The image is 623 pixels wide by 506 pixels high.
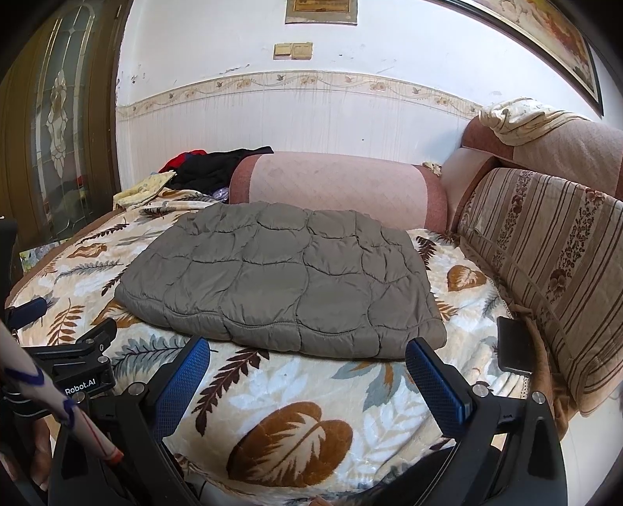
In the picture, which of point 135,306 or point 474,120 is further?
point 474,120

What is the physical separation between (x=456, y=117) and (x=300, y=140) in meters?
0.749

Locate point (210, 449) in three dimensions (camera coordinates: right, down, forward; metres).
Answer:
(-0.114, 0.219, 0.186)

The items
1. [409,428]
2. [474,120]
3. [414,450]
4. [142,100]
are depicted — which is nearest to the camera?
[414,450]

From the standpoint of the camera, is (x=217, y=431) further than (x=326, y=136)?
No

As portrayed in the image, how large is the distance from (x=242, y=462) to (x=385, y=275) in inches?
13.27

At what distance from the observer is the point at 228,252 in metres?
0.374

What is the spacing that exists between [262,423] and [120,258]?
0.550 m

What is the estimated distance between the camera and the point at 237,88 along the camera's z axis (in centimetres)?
89.8

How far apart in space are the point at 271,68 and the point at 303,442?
1.244 m

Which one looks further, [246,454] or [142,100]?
[142,100]

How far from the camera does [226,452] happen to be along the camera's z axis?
18.6cm

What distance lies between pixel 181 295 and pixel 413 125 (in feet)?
3.537

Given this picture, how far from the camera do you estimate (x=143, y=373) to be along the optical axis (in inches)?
9.82

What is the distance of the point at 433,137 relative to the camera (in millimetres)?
908

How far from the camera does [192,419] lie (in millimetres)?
213

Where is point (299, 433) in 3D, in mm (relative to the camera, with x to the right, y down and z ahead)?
(-13, 204, 218)

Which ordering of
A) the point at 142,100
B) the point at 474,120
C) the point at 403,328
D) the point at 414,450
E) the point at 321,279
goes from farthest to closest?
the point at 142,100
the point at 474,120
the point at 321,279
the point at 403,328
the point at 414,450

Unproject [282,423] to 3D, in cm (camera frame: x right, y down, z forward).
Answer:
(-3.3, 19.6, 22.7)

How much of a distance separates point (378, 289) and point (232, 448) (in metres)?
0.296

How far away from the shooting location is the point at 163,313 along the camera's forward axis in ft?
0.959

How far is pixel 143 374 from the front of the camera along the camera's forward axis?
24.8 centimetres

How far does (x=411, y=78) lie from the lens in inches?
31.33
